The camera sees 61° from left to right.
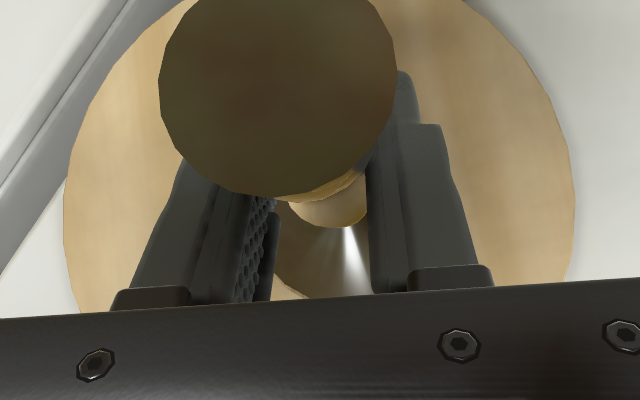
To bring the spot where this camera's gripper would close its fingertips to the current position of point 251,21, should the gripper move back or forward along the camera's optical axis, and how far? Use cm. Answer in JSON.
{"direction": "back", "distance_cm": 6.9}

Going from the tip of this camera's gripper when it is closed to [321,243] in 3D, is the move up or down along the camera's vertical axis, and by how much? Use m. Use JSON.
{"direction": "down", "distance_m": 0.037}

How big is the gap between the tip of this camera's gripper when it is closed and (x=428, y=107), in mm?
101

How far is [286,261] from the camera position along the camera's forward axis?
0.206 m

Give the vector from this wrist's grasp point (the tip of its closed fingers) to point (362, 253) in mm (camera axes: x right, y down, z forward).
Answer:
(15, 41, 46)

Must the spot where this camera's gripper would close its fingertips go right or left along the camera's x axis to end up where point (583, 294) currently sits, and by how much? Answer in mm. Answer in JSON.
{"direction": "right", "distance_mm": 30}

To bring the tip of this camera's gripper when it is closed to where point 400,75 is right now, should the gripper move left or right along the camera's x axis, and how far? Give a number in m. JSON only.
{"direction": "right", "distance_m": 0.020}

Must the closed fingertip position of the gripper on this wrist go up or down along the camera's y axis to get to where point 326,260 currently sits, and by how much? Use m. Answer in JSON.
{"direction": "down", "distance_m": 0.044}

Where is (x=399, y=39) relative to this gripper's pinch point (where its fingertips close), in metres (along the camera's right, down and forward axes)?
(0.035, -0.051, 0.093)

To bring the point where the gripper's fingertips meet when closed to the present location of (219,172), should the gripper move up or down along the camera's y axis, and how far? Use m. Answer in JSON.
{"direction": "down", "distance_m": 0.017}

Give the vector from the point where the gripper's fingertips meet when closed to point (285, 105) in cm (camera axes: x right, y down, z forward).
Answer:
(-0.6, 0.7, -7.2)

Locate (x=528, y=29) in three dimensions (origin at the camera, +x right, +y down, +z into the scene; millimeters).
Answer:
(106, -87, 275)

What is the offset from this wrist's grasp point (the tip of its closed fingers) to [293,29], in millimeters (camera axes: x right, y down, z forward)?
(-5, -4, -70)

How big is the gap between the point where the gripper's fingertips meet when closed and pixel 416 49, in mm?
111

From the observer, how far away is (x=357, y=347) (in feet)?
0.205

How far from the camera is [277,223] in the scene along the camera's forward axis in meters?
0.136

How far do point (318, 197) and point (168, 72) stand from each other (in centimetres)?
3.2

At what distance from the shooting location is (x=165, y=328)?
0.069m

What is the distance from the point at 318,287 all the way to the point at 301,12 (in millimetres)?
137
